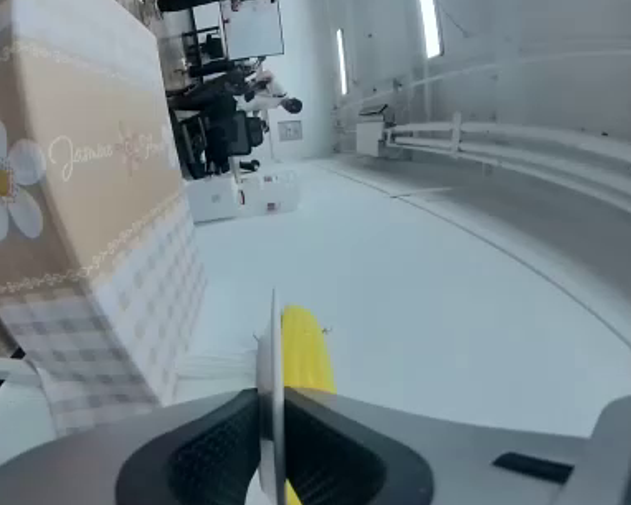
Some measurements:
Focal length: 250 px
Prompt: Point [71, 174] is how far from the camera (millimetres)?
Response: 233 mm.

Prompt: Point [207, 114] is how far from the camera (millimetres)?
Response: 2018 mm.

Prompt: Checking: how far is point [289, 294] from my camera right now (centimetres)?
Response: 84.7 cm.

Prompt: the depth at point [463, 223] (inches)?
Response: 55.0 in.

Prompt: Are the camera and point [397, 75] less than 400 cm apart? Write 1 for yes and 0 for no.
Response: 1

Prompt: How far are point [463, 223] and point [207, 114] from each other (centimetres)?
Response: 222.6 cm.

